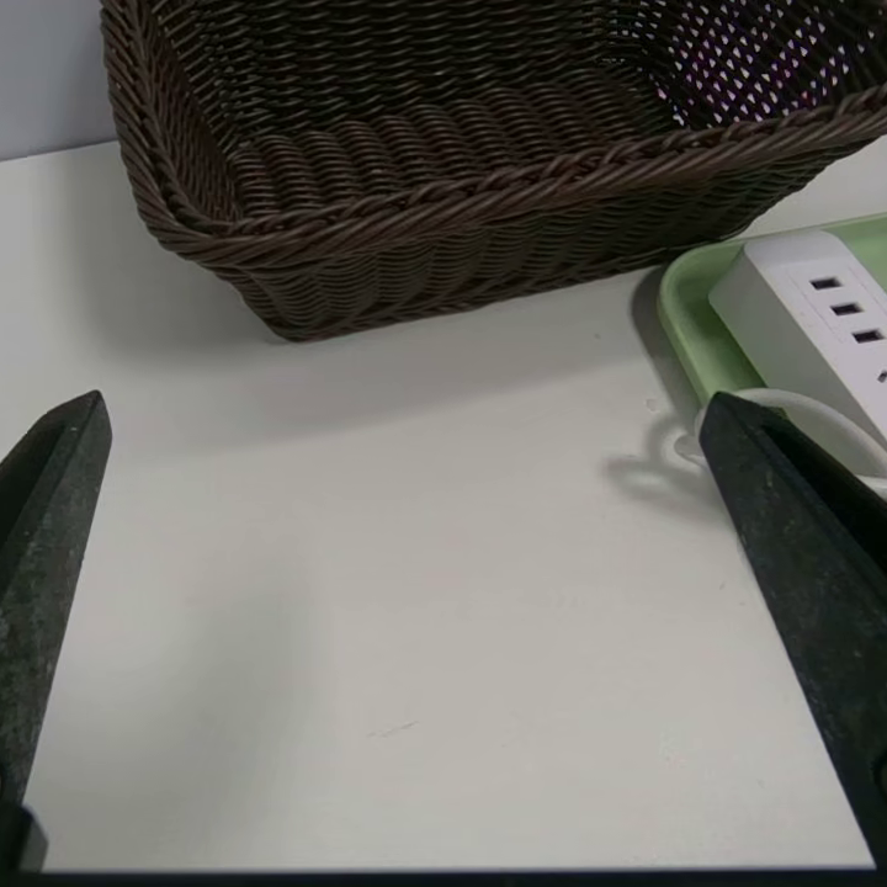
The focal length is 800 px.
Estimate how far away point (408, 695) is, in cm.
27.6
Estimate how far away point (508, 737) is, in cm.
26.7
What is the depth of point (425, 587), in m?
0.296
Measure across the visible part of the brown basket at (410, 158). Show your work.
True span ~ 25.6 cm
Edges: (128, 170), (821, 170)
Apparent span = 821 - 128 = 693 px
